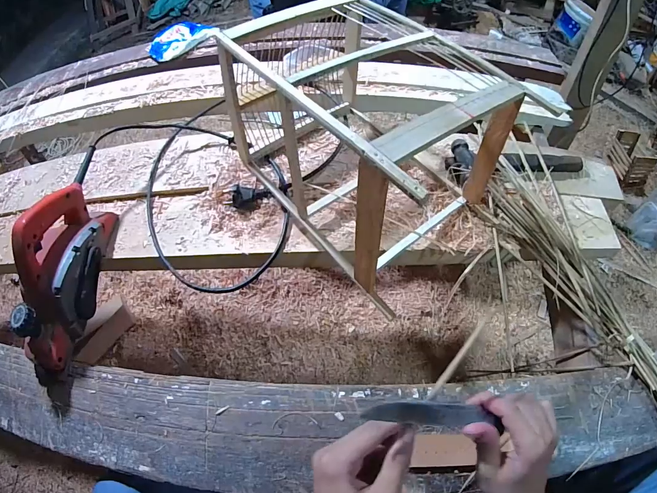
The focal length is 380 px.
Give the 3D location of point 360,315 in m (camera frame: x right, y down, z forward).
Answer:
(0.075, 0.166, 0.892)

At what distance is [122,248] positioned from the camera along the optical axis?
52.7cm

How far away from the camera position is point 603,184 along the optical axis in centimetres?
57.7

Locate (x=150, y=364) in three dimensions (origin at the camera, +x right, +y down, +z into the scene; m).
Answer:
(-0.434, 0.263, 0.791)

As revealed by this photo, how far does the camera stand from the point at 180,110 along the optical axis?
0.707 meters

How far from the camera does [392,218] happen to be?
0.528 meters

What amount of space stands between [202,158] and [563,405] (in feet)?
2.122

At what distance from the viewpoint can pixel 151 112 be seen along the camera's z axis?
2.315ft

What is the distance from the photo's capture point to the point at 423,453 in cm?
34.0

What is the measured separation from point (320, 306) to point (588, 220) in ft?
2.029

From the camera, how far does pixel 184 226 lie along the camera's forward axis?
54.3 cm

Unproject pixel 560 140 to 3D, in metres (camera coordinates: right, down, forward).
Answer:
(0.776, -0.384, 1.083)

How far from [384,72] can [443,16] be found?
161.6cm

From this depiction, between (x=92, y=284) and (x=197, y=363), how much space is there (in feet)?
1.342

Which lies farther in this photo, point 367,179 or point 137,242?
point 137,242

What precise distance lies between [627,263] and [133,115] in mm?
1634

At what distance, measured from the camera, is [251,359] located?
0.817 m

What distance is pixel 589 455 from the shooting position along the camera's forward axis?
0.321m

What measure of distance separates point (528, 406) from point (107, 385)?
1.572 ft
